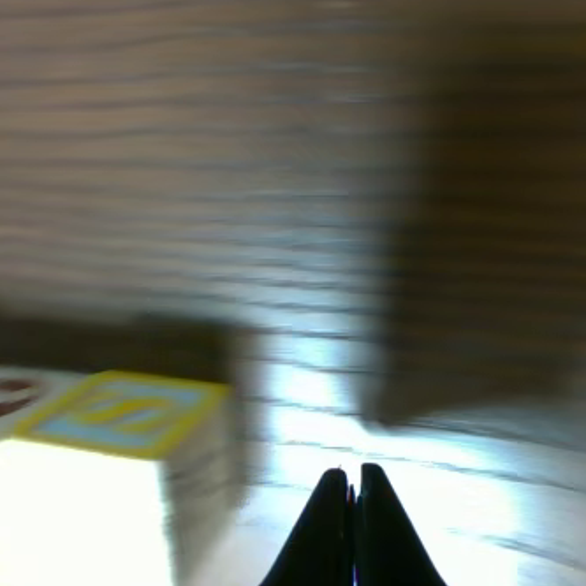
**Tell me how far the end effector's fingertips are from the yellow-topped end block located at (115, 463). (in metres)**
0.037 m

